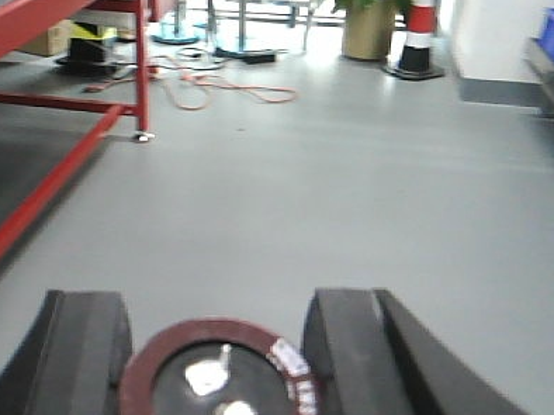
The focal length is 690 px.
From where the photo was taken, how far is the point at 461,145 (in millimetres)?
2734

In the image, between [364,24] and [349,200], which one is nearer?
[349,200]

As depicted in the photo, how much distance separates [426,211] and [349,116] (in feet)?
2.64

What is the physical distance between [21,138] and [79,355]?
8.944 feet

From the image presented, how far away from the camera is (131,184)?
2.36 m

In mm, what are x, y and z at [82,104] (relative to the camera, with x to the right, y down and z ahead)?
(-760, -401, 2654)

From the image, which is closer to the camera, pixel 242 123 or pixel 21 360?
pixel 21 360

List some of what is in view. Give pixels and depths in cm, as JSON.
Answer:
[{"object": "cylindrical capacitor", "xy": [220, 407], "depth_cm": 9.6}]

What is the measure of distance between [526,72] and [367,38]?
82.1 cm

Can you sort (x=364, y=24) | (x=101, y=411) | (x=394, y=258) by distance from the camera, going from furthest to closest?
(x=364, y=24)
(x=394, y=258)
(x=101, y=411)

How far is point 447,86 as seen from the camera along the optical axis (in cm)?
331.3

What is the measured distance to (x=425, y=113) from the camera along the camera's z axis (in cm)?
301.0

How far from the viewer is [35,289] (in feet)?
6.00

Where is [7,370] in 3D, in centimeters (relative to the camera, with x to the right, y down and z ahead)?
(-3.7, 2.3, 9.6)

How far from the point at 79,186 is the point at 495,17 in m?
1.85

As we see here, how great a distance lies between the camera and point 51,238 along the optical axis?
2042 mm

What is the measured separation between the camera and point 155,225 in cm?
213.1

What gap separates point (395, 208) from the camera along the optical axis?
2.29 metres
